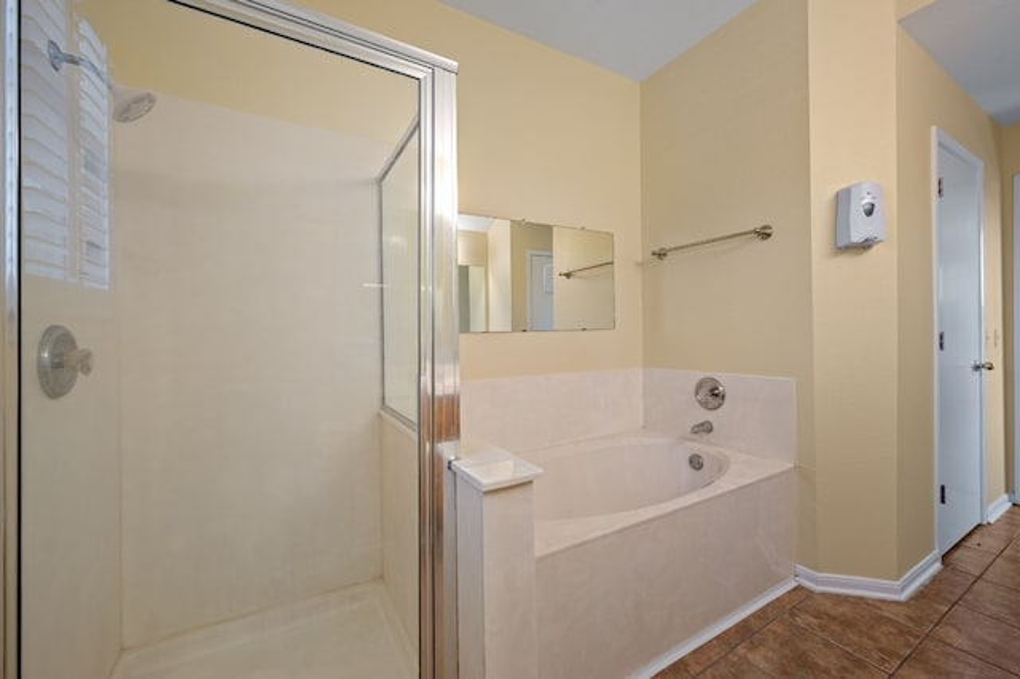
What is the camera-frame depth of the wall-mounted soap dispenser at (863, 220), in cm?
160.9
